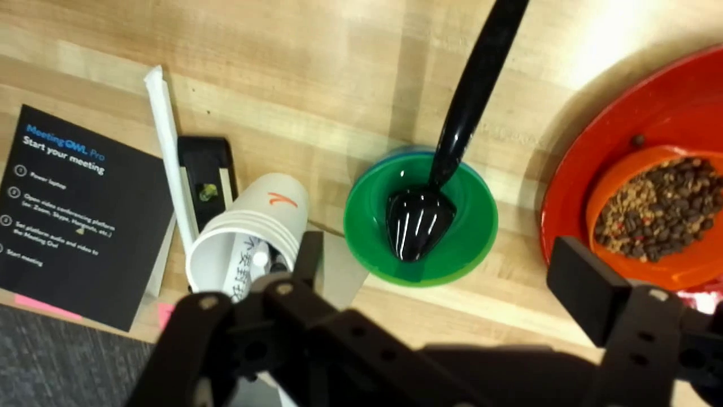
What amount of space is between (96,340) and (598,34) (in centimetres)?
233.7

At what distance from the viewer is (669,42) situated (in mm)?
297

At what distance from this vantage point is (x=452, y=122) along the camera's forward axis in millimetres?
262

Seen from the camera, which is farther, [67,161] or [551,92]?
[67,161]

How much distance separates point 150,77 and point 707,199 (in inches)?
17.66

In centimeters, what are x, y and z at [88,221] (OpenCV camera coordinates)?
(-24.9, 1.7, 37.8)

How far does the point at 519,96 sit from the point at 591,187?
0.325 feet

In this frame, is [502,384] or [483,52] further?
[483,52]

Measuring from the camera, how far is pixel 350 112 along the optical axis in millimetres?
338

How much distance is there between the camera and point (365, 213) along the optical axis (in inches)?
13.93

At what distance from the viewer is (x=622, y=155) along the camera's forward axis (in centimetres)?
33.2

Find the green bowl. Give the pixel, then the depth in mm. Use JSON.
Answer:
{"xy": [365, 225], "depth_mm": 354}

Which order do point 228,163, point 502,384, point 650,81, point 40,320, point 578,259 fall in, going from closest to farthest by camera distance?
point 502,384 < point 578,259 < point 650,81 < point 228,163 < point 40,320

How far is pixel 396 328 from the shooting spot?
443mm

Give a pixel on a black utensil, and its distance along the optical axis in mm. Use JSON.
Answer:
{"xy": [457, 132], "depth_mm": 264}

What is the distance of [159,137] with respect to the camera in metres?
0.342

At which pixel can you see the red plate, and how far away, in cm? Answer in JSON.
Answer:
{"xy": [622, 113], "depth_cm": 30.5}

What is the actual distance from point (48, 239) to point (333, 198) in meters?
0.263

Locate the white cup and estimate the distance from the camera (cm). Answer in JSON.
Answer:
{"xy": [288, 211], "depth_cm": 31.8}

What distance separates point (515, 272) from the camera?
0.399 m

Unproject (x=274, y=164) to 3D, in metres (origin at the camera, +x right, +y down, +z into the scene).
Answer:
(-0.077, -0.034, 0.366)
